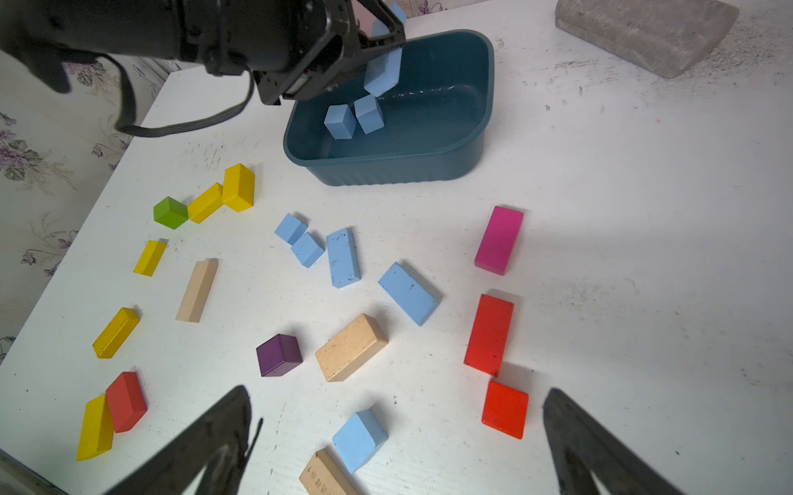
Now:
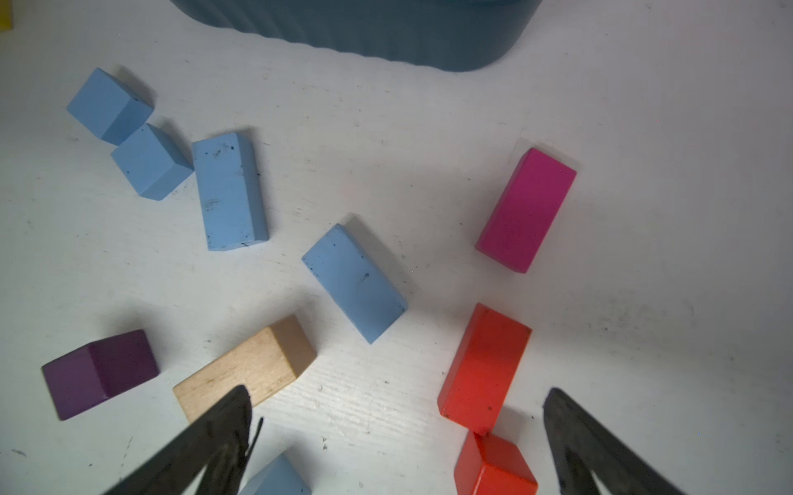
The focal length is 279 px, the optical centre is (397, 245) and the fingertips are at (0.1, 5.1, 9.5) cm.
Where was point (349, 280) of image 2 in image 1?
[403, 289]
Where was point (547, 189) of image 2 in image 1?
[508, 225]
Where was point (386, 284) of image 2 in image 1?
[425, 291]
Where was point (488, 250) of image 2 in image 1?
[481, 264]
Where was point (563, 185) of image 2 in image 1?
[518, 221]
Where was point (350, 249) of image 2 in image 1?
[402, 273]
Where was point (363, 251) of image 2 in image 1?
[410, 274]
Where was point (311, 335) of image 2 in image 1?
[384, 329]
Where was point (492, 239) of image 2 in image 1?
[481, 258]
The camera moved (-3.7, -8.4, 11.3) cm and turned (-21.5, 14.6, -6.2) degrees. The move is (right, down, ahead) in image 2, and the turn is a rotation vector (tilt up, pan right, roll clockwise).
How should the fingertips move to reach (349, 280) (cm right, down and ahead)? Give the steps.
Match in image 1: (403, 289)
Lens distortion: small
Without the rotation = (403, 289) rotated by (21.5, -14.6, 6.2) degrees = (330, 179)
Disparity in y = 179 - 280 = -101 px
Pixels from centre = 179 - 245 = -66 px
Depth = (focal length × move down - pixels from centre × move ahead) / disparity = (279 × (-8.4) - (-66) × 11.3) / (-101) = (-2343.6 - (-745.8)) / (-101) = -1597.8 / (-101) = 15.8 cm
Right of the camera ≈ -2.7 cm
Down from the camera ≈ 1.8 cm
From the fingertips = (right, down, depth) - fingertips = (-2.7, 1.8, 15.8) - (0.1, 5.1, 9.5) = (-2.8, -3.3, 6.3) cm
Between the fingers? no
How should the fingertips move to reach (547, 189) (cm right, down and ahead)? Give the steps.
Match in image 1: (508, 225)
Lens distortion: small
Without the rotation = (508, 225) rotated by (21.5, -14.6, 6.2) degrees = (445, 126)
Disparity in x = 445 - 547 = -102 px
Pixels from centre = 445 - 397 = 48 px
Depth = (focal length × move right - pixels from centre × move ahead) / disparity = (279 × (-3.7) - 48 × 11.3) / (-102) = (-1032.3 - 542.4) / (-102) = -1574.7 / (-102) = 15.4 cm
Right of the camera ≈ 8.3 cm
Down from the camera ≈ -2.9 cm
From the fingertips = (right, down, depth) - fingertips = (8.3, -2.9, 15.4) - (0.1, 5.1, 9.5) = (8.2, -8.0, 5.9) cm
Between the fingers? no
